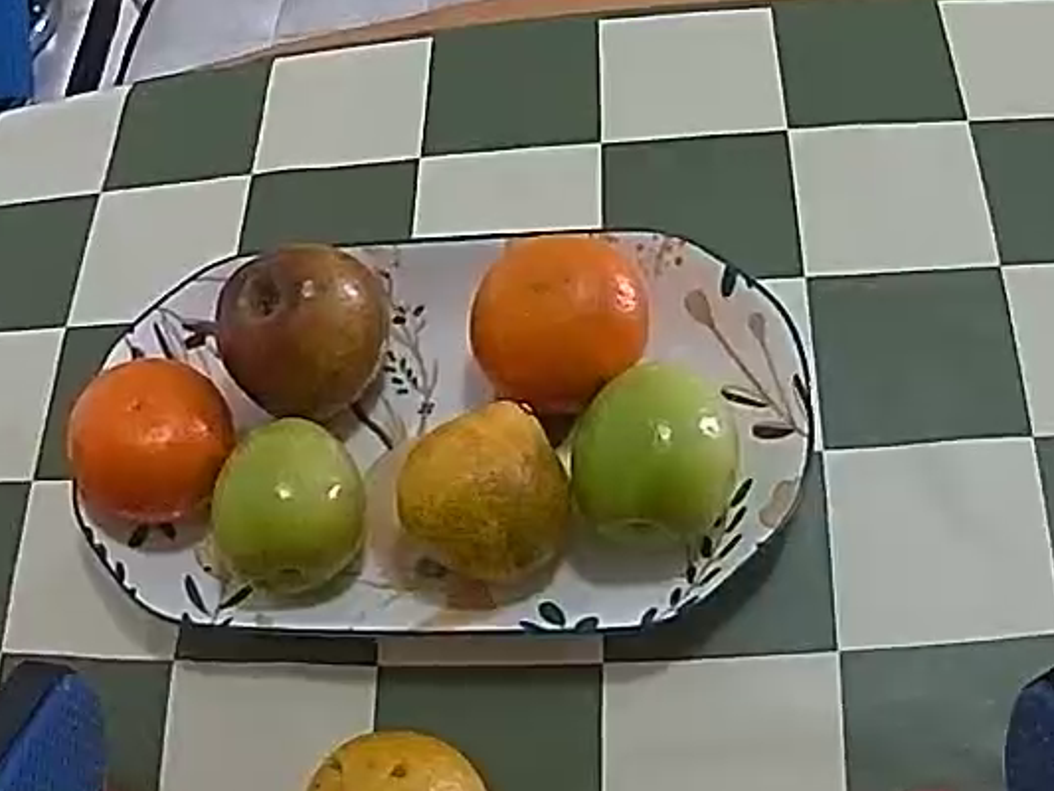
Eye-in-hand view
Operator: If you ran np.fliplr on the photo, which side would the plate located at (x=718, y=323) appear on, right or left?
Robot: Left
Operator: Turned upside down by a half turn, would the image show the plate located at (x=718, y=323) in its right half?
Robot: No
